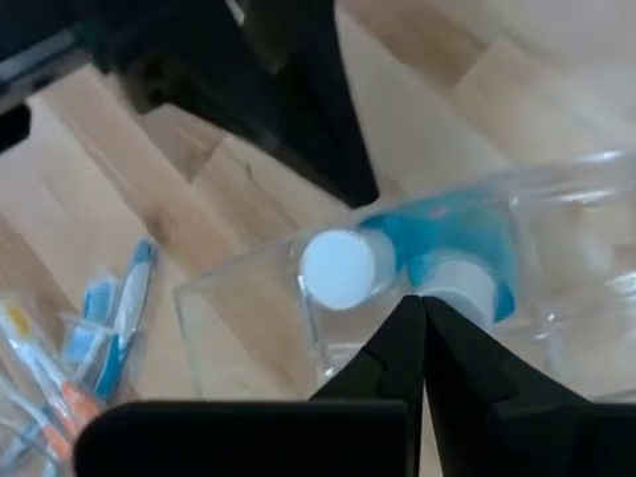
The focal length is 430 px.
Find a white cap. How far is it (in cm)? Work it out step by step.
Pixel: (347, 265)
Opposite edges: (301, 269), (395, 269)
Size in the image = 395 - 301 = 94 px
True size: about 2.7 cm
Distance = focal length * true size / size in the image = 430 * 2.7 / 94 = 12.4 cm
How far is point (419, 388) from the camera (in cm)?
6.4
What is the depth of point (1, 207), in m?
0.31
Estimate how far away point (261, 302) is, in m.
0.24
